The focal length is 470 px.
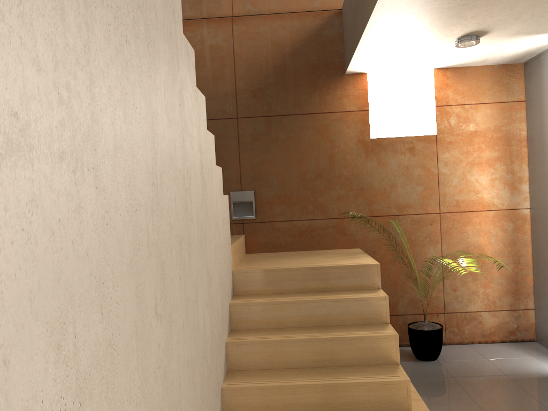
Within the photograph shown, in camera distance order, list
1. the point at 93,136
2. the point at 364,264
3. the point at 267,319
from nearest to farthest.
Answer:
1. the point at 93,136
2. the point at 267,319
3. the point at 364,264

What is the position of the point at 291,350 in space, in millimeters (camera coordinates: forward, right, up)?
(2887, 109, -881)

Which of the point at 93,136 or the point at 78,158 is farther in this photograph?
the point at 93,136

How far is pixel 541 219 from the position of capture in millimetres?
4101

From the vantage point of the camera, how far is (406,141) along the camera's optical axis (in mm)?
4326

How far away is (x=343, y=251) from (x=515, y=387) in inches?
63.9

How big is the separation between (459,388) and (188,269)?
95.4 inches

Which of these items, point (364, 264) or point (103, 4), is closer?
point (103, 4)

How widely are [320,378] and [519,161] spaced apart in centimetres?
287

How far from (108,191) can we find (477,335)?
161 inches

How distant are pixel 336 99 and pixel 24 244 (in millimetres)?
3834

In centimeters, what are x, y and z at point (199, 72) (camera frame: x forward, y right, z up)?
(438, -68, 123)

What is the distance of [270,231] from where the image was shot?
4.38m

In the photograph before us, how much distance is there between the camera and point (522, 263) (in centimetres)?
431

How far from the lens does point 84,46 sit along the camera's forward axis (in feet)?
3.48

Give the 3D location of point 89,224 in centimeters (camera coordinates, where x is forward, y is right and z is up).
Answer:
(104, -40, -4)

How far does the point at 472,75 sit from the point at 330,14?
4.61 ft

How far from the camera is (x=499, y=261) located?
431cm

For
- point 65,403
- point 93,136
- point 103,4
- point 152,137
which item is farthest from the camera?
point 152,137

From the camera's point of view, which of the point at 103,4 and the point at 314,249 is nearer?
the point at 103,4

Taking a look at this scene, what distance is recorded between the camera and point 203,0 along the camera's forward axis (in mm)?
4468

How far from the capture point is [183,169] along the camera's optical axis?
1998 millimetres

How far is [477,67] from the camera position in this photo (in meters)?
4.29
